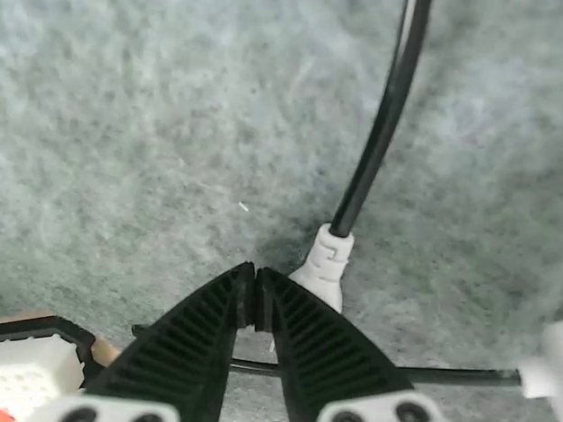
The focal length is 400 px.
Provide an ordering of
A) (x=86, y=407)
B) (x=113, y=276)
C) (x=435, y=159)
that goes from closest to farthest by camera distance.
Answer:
(x=86, y=407) < (x=435, y=159) < (x=113, y=276)

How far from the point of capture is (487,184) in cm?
9.3

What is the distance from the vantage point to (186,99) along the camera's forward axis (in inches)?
3.80

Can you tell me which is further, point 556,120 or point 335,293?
point 335,293

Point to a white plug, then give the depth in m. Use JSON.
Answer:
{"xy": [324, 264], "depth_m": 0.111}

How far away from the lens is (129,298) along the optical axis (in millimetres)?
147

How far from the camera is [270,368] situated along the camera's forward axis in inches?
5.96

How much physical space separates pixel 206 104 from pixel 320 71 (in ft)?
0.092

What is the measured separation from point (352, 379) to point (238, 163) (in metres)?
0.057

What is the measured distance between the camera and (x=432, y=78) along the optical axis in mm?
83

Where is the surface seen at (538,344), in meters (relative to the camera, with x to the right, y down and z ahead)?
(0.076, 0.039, 0.118)

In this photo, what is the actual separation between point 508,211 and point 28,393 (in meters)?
0.191

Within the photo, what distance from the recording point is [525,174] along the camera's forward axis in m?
0.090

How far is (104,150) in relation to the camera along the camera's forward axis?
0.110 m

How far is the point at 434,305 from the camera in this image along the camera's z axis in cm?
11.8

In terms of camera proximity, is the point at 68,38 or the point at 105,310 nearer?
the point at 68,38

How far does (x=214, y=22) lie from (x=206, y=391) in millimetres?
76

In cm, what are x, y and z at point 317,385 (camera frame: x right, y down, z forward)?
(0.7, 3.6, 8.3)
